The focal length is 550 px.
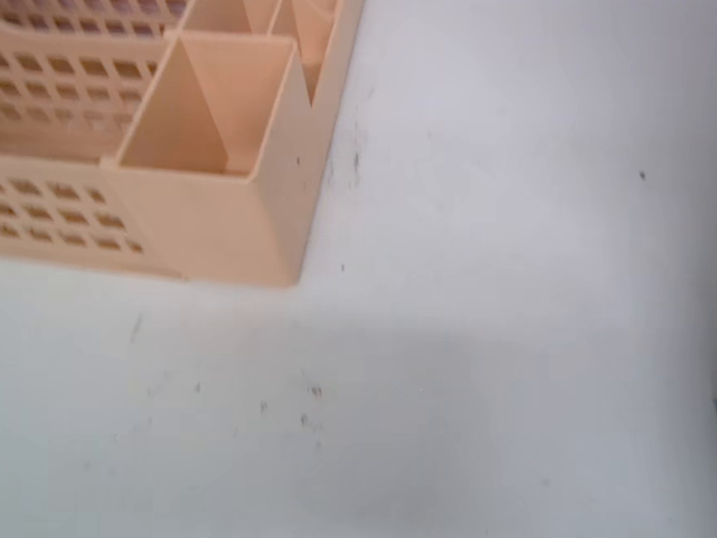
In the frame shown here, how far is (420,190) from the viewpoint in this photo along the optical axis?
0.334 m

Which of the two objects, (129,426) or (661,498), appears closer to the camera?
(661,498)

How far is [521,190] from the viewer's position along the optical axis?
327mm

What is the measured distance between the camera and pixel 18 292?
33.0cm

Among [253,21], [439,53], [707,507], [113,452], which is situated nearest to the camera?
[707,507]

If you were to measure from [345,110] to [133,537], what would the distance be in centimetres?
25.9

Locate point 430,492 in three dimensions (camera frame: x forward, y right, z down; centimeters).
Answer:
(25.4, 3.3, 9.5)

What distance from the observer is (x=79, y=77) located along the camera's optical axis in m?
0.314

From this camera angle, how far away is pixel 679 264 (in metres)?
0.292

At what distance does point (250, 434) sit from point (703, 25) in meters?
0.389

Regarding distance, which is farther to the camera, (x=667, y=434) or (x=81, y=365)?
(x=81, y=365)

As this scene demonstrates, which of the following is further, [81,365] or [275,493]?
[81,365]

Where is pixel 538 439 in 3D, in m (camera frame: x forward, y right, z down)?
(0.259, 0.085, 0.075)

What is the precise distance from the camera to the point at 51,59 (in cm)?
30.9

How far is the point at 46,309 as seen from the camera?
323 millimetres

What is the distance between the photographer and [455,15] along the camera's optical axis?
40.5 cm

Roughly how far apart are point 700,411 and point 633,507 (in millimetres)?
56

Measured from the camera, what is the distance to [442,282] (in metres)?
0.303

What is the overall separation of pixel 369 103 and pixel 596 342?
20.3 cm

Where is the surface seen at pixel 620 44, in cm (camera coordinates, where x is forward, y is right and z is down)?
(37.5, 18.2, -14.6)

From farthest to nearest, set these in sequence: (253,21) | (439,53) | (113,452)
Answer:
(439,53) → (253,21) → (113,452)

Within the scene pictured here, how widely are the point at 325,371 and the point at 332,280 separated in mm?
50

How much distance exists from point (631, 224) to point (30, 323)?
13.46 inches
